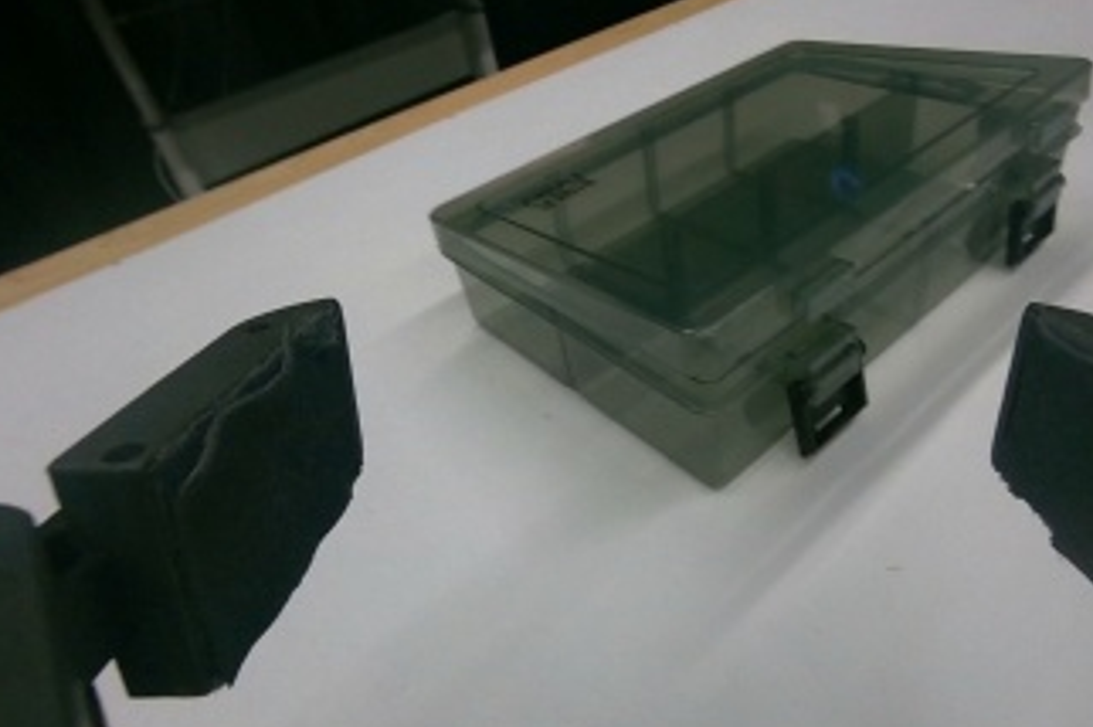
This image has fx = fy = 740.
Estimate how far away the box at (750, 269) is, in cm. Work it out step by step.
Physical size ≈ 20.3 cm
Endpoints: (543, 367), (1074, 118)
Apparent size = √((1074 - 543)² + (367 - 118)²) = 586 px
Depth = focal length · physical size / apparent size = 740 · 20.3 / 586 = 25.6 cm
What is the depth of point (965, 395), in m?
0.218
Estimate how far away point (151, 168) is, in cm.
168.7
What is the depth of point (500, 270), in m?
0.230
